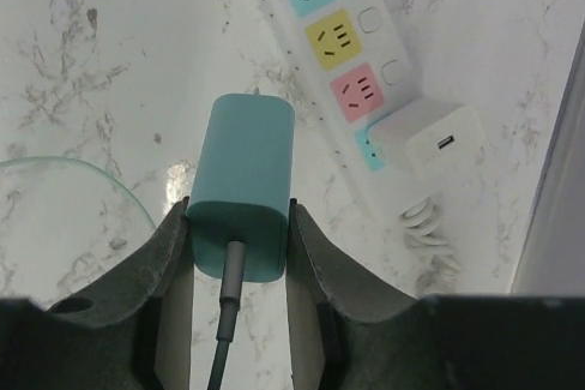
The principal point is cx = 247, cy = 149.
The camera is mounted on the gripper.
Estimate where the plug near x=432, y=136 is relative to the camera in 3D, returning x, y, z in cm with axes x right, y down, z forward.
(11.7, -0.9, 29.6)
